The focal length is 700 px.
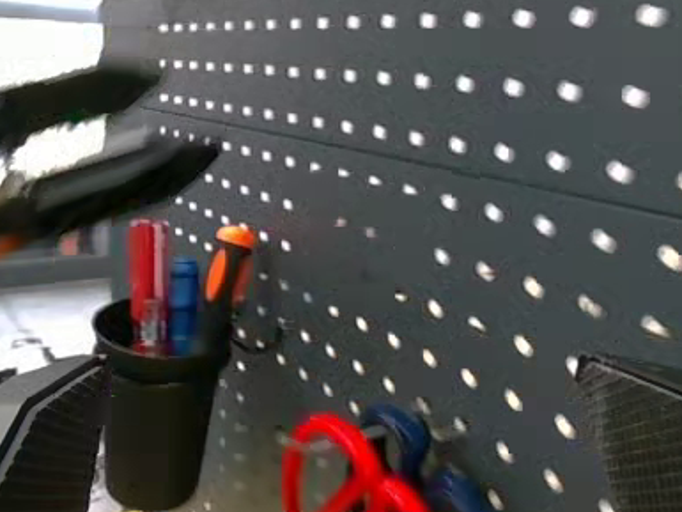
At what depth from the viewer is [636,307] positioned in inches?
8.83

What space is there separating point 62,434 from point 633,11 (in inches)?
7.92

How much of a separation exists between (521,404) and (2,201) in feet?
0.692

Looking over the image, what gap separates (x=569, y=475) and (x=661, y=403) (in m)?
0.179

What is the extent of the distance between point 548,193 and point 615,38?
5.1 cm

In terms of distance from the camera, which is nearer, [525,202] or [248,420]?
[525,202]

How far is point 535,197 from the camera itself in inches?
9.79

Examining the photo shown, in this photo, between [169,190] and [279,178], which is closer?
[169,190]

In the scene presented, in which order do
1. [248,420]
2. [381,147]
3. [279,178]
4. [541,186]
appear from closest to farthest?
[541,186] → [381,147] → [279,178] → [248,420]

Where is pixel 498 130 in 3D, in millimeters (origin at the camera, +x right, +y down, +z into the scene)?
(55, -44, 258)

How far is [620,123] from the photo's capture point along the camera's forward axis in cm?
22.0

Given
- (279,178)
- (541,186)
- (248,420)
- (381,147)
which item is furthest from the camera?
(248,420)

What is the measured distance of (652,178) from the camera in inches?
8.50

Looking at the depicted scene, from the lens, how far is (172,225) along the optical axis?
499 mm

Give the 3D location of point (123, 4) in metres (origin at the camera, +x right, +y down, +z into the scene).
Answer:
(-0.166, -0.191, 0.531)

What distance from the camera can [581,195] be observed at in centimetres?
23.4

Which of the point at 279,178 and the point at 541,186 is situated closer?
the point at 541,186

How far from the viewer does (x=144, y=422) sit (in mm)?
375

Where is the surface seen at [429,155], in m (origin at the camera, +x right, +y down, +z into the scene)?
(0.035, -0.040, 0.289)

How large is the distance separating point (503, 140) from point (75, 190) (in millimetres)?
164

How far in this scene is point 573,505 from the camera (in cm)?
25.0

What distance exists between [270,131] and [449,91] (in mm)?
137

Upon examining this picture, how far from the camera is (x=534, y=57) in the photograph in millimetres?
242
